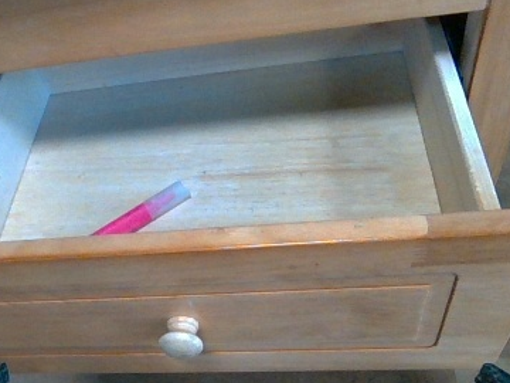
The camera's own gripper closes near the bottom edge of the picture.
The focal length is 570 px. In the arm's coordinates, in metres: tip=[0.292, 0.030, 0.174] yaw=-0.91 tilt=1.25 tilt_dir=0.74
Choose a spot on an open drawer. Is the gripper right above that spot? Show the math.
Open drawer: pixel (213, 295)
Spot straight below the gripper: below the image
Gap right in the image ≈ -0.029 m
Gap up in the image ≈ 0.131 m
Image right, in the arm's axes = (cos(yaw), sin(yaw)) = (cos(-0.91), sin(-0.91)) = (0.614, -0.790)
Image up, in the arm's axes = (-sin(yaw), cos(yaw)) = (0.790, 0.614)
Move = gap right × image right + gap up × image up = -0.029 × (0.614, -0.790) + 0.131 × (0.790, 0.614) = (0.086, 0.103) m
Goal = tip + move = (0.292, 0.030) + (0.086, 0.103) = (0.378, 0.133) m
Length of the move = √(0.086² + 0.103²) = 0.134 m
Lined up (within 0.02 m)? 0.134 ≥ 0.02, so no
